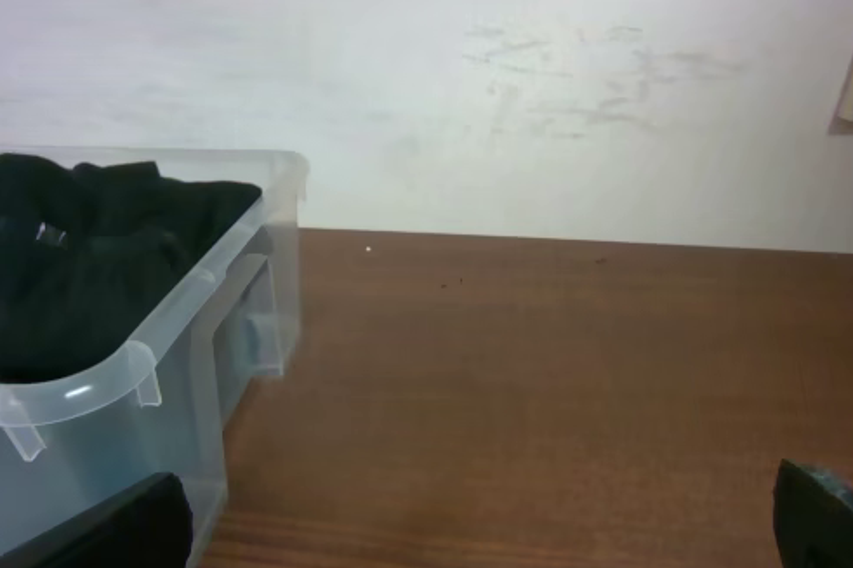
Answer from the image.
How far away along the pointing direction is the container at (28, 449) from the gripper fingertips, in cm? 7.1 cm
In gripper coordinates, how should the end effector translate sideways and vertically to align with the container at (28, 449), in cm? 13.9 cm to the left, 4.9 cm down
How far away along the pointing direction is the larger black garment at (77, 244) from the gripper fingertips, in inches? 6.8 in
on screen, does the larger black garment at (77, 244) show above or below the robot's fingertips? above
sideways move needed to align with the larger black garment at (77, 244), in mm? 177 mm to the left
